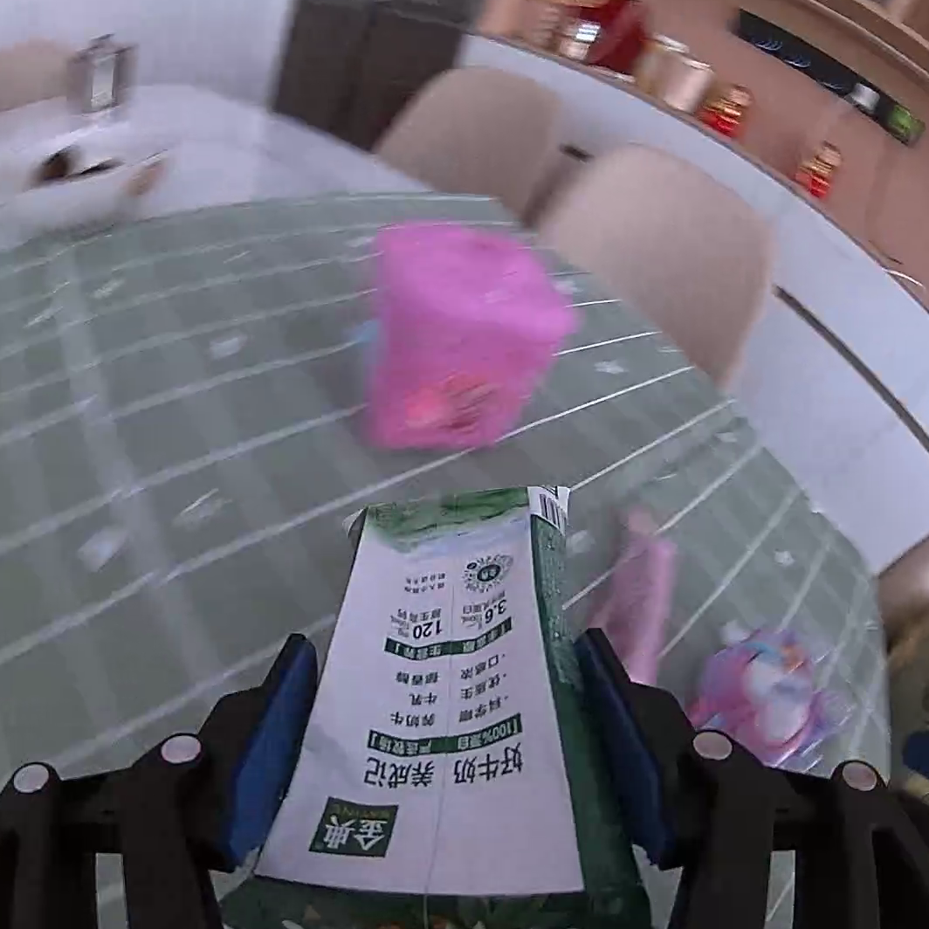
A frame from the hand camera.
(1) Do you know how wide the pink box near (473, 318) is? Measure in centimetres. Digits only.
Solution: 7.8
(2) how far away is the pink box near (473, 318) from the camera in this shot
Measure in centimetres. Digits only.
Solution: 19.7
